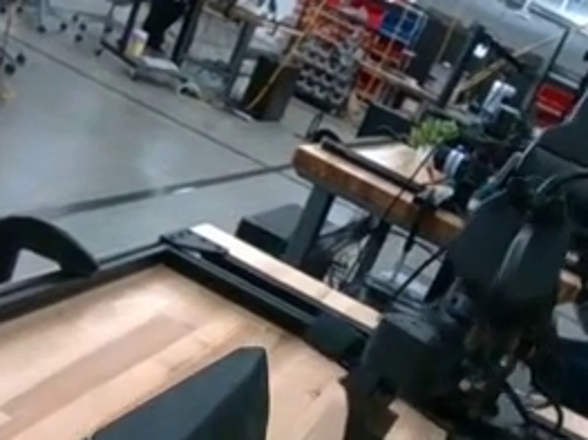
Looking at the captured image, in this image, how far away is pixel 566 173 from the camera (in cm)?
45.7

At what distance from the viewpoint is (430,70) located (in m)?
4.411

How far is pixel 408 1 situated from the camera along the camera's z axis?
4.662 metres

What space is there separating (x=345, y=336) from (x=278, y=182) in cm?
412.6

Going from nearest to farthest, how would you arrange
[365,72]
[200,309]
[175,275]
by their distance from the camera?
[200,309]
[175,275]
[365,72]

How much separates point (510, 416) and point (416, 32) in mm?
4023

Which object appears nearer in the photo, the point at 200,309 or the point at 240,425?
the point at 240,425

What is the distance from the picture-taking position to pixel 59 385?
0.544 metres

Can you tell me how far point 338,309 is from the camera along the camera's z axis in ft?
2.834

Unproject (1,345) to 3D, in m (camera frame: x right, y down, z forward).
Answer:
(-0.215, 0.094, 0.568)

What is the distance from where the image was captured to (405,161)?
2084 millimetres

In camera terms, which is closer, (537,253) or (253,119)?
(537,253)

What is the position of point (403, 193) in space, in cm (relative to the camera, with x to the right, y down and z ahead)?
(26.6, -6.4, 173.1)

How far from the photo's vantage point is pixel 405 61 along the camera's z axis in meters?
4.490

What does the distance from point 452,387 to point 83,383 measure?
28.6 cm

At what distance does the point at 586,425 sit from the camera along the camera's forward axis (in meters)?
0.807

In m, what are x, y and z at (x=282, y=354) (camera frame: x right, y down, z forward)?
(-0.009, 0.134, 0.724)

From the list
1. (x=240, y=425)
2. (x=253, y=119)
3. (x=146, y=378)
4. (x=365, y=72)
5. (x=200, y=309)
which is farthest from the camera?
(x=253, y=119)

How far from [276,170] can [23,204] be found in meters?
1.883

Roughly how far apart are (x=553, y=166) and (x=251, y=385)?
0.416 meters

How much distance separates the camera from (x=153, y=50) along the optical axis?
213.23 inches

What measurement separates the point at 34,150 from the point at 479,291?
3.602 metres
